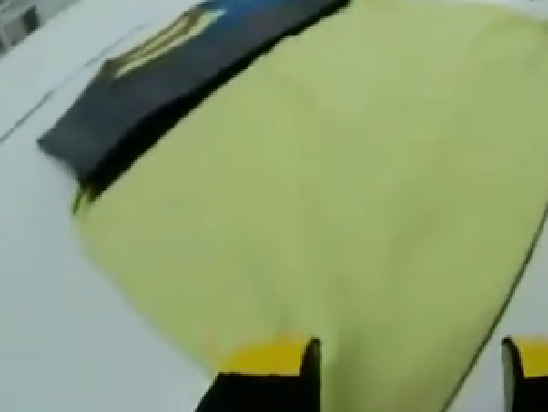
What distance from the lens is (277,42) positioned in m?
0.316

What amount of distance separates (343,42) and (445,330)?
239 mm

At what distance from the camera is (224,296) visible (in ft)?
0.560

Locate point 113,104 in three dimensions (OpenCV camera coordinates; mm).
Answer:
(-147, -81, 313)

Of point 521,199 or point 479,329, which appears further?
point 521,199

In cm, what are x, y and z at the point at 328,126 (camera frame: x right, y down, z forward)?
(3.1, -4.7, 22.4)

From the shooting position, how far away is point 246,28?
1.131ft

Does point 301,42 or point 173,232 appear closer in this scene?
point 173,232

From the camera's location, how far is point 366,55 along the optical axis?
0.881 feet

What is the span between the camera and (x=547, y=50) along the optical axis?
22.6cm

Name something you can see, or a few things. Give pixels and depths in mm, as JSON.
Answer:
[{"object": "yellow garment", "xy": [357, 186], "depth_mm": 189}, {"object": "dark grey cloth", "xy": [166, 79], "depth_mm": 310}]

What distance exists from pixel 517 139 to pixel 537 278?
0.291 feet

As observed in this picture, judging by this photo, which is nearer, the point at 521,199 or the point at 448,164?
the point at 521,199

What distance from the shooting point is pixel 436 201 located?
6.71 inches

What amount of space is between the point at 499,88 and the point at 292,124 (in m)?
0.137

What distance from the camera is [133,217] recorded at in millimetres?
219

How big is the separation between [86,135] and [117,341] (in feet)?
0.606

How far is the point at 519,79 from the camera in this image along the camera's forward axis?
0.694ft
